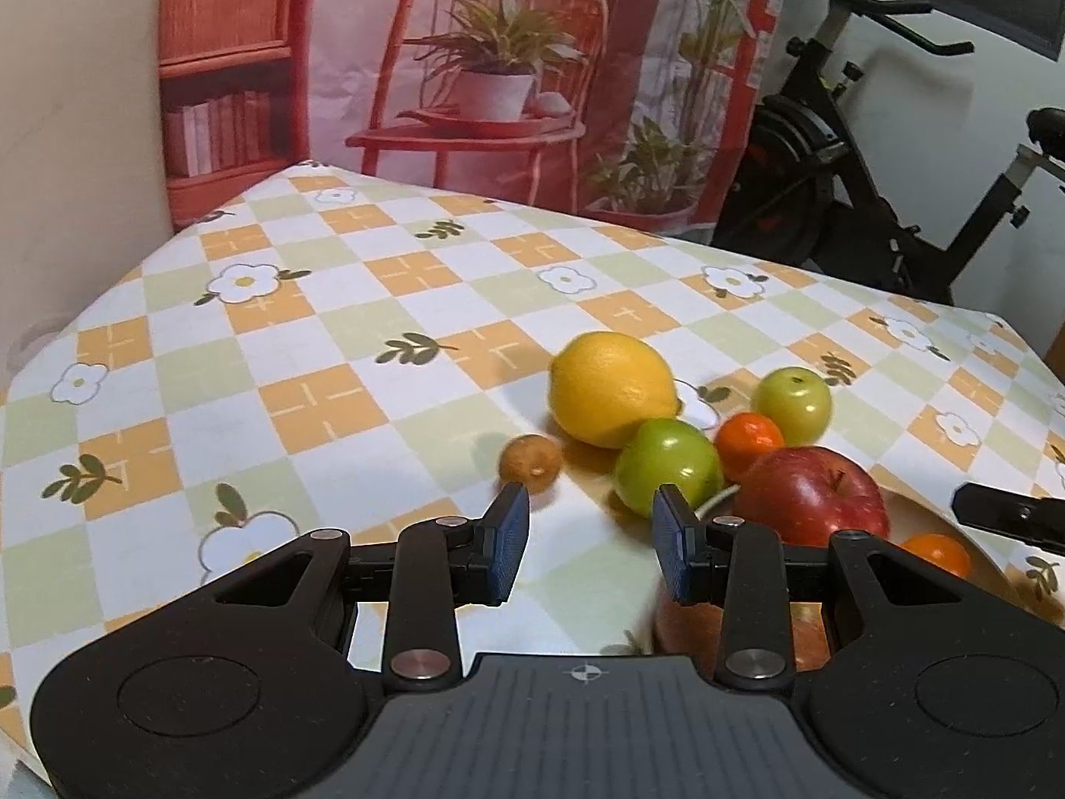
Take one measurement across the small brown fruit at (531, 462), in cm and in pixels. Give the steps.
True span ≈ 2.6 cm
Opposite edges: (503, 449), (557, 474)
Span in pixels = √((557 − 503)² + (474 − 449)²) = 60 px
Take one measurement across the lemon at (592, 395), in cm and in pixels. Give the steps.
True span ≈ 6.0 cm
Opposite edges: (554, 418), (661, 356)
Span in pixels = √((661 − 554)² + (418 − 356)²) = 124 px
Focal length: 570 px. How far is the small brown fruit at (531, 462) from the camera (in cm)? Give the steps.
Distance = focal length × true span ÷ span in pixels = 570 × 2.6 ÷ 60 = 24.7 cm
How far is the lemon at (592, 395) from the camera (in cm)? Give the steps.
Distance = focal length × true span ÷ span in pixels = 570 × 6.0 ÷ 124 = 27.6 cm
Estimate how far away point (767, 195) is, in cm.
140.0
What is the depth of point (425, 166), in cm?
87.7
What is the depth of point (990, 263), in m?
1.221
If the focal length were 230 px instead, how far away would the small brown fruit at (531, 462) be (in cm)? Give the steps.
Distance = focal length × true span ÷ span in pixels = 230 × 2.6 ÷ 60 = 10.0 cm
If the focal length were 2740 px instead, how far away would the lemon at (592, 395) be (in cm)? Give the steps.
Distance = focal length × true span ÷ span in pixels = 2740 × 6.0 ÷ 124 = 132.6 cm
